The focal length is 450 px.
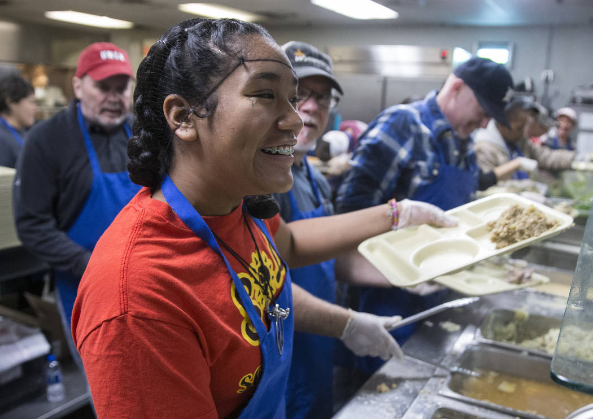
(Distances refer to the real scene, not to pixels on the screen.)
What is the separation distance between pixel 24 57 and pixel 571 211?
2.64 metres

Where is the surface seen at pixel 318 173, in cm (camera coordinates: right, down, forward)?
(8, -14, 173)

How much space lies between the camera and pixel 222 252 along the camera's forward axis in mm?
809

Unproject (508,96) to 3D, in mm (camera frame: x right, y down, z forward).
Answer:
(922, -490, 1960)

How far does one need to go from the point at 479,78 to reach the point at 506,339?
1054mm

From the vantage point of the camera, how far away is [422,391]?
4.15 ft

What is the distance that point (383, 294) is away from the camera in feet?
5.91

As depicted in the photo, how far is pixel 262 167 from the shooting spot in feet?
2.56

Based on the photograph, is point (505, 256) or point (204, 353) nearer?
point (204, 353)

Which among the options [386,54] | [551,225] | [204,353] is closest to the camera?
[204,353]

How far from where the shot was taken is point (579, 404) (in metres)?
1.38

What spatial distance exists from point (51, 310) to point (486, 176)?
2616mm

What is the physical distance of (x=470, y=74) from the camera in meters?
1.90

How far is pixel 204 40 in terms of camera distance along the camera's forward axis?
0.74 m

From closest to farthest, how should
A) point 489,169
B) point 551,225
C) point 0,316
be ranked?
point 551,225
point 0,316
point 489,169

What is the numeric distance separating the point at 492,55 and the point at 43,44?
7202mm

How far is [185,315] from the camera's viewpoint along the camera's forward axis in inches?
26.5

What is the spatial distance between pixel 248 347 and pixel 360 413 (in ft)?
1.77

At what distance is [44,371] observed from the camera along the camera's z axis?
2271 millimetres

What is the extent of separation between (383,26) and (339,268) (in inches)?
268

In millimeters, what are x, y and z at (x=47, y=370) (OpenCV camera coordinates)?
(-1255, 813, 2273)

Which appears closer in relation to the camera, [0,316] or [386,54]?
[0,316]

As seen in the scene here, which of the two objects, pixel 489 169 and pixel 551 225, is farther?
pixel 489 169
